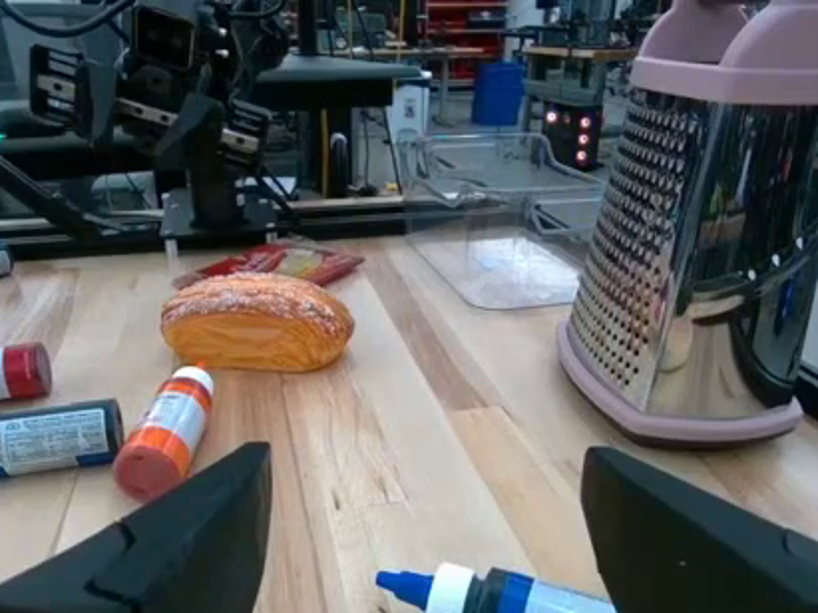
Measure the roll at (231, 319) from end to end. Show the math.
Physical size ≈ 13.5 cm
Edge pixels: (162, 314), (353, 328)
Size in pixels = √((353 - 162)² + (328 - 314)²) = 192 px
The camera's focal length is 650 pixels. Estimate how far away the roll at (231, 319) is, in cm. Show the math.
Distance = focal length × physical size / size in pixels = 650 × 13.5 / 192 = 45.7 cm
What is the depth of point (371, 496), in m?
0.343
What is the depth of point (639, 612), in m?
0.088
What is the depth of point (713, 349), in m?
0.352
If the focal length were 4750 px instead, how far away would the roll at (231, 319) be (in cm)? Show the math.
Distance = focal length × physical size / size in pixels = 4750 × 13.5 / 192 = 334.0 cm
